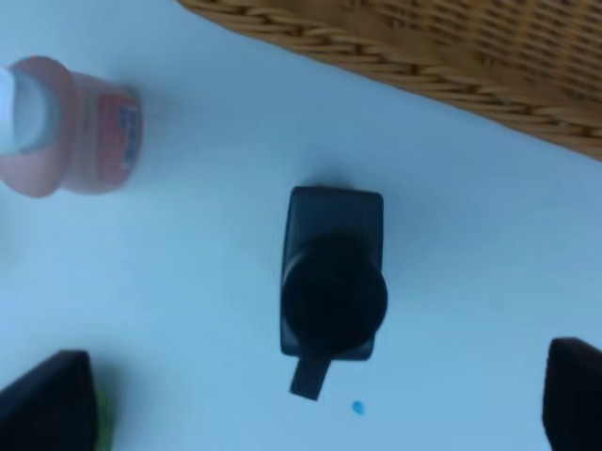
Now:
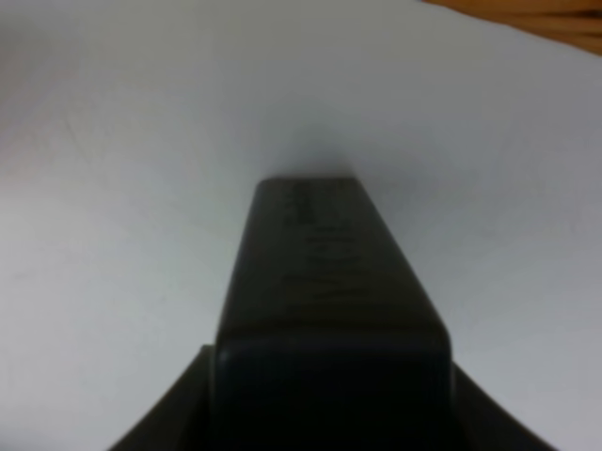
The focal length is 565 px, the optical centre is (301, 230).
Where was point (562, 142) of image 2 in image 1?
[470, 169]
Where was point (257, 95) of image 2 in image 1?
[288, 133]
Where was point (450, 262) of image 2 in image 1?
[404, 242]
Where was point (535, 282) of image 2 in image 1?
[460, 259]
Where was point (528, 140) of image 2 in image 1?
[449, 167]
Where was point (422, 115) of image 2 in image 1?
[384, 149]
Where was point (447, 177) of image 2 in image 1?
[400, 187]
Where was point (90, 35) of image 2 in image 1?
[199, 98]
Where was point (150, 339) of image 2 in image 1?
[214, 282]
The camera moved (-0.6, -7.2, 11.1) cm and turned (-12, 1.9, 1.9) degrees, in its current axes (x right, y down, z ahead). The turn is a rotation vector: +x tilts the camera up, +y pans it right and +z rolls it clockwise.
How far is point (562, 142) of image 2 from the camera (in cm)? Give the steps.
In image 1: (470, 169)
Lens distortion: small
With the camera's turn undone = (470, 169) rotated by (12, -1.9, -1.9) degrees = (453, 40)
Shift in x = 453 − 562 = -109 px
Pixels from centre = 453 − 301 = 152 px
Depth = (focal length × move right − pixels from centre × move ahead) ÷ shift = (565 × (-0.6) − 152 × 11.1) ÷ (-109) = (-339 − 1687.2) ÷ (-109) = -2026.2 ÷ (-109) = 18.6 cm
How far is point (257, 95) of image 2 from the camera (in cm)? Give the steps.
In image 1: (288, 133)
Lens distortion: small
With the camera's turn undone = (288, 133) rotated by (12, -1.9, -1.9) degrees = (262, 5)
Shift in y = 5 − 95 = -90 px
Pixels from centre = 5 − 230 = -225 px
Depth = (focal length × move down − pixels from centre × move ahead) ÷ shift = (565 × (-7.2) − (-225) × 11.1) ÷ (-90) = (-4068 − (-2497.5)) ÷ (-90) = -1570.5 ÷ (-90) = 17.4 cm
